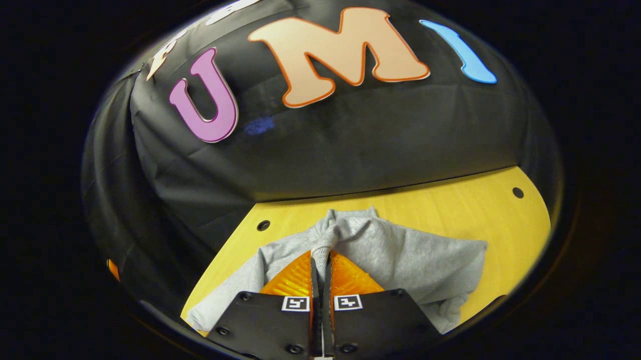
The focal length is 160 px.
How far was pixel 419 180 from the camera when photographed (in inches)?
16.36

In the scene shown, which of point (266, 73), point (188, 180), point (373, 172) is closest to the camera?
point (266, 73)

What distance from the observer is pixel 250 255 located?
41.8 cm

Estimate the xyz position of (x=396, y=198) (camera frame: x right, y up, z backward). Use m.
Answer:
(0.226, -0.048, -0.442)

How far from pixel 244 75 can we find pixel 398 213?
1.956 ft

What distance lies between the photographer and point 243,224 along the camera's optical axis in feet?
1.889

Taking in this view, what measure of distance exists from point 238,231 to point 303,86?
1.975 feet

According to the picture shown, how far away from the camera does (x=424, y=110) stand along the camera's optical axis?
0.298 metres

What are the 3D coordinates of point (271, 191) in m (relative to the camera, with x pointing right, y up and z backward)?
(-0.179, -0.031, -0.560)

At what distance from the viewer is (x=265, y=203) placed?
652mm

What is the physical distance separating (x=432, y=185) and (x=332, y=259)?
45.3 centimetres

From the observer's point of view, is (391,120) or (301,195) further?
(301,195)

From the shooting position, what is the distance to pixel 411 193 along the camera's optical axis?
0.429m

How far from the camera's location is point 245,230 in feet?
1.778

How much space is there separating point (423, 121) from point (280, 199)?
0.554 m

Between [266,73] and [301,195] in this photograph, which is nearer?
[266,73]

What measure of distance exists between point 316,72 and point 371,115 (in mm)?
180

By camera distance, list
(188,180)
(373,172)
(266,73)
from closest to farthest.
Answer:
(266,73) < (373,172) < (188,180)

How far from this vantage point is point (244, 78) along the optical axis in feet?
0.986

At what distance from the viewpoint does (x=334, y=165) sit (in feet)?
1.488

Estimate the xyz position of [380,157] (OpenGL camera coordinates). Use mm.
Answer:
(159, 82, -407)

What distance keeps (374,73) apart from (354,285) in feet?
1.386
